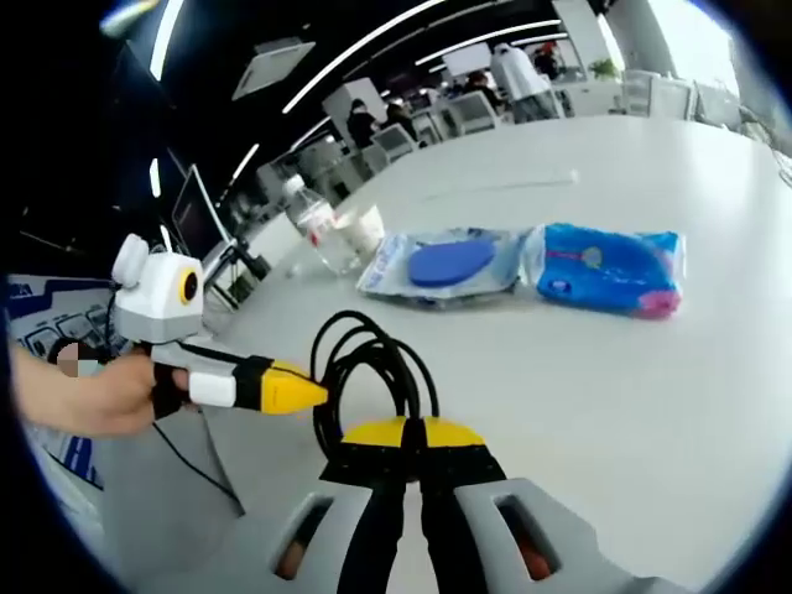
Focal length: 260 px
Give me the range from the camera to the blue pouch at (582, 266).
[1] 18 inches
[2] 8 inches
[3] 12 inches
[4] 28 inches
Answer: [2]
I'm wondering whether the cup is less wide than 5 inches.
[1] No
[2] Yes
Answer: [2]
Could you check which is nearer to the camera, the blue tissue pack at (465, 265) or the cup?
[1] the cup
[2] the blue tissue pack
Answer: [2]
